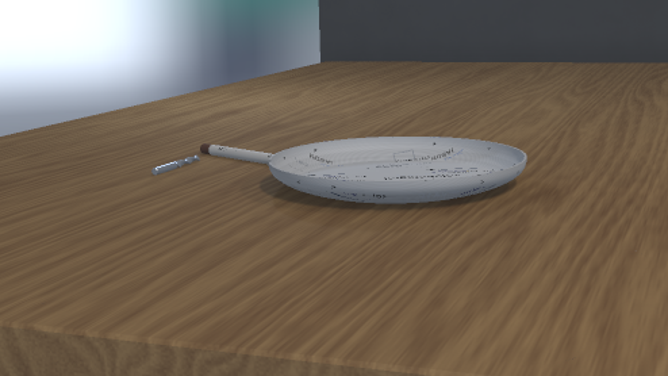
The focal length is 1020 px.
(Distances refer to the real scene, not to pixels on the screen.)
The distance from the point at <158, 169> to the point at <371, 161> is 17.5 cm.
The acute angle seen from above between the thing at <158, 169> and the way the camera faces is 25°.
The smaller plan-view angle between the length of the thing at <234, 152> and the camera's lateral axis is 45°.
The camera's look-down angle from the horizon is 12°.
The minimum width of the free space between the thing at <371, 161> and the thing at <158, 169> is 10.6 cm.
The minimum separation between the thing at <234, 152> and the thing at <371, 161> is 1.1 cm.
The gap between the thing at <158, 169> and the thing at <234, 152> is 2.4 cm.
